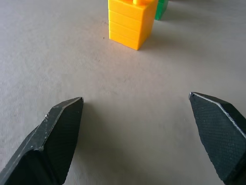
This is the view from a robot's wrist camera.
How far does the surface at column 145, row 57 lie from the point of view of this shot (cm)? 13.1
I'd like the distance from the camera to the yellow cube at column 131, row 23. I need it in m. 0.118
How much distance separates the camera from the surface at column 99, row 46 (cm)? 13.6
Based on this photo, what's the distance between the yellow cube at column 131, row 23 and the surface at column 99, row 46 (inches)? 1.4
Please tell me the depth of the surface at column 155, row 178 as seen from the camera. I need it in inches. 3.1
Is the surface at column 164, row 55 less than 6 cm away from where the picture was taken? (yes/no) No.
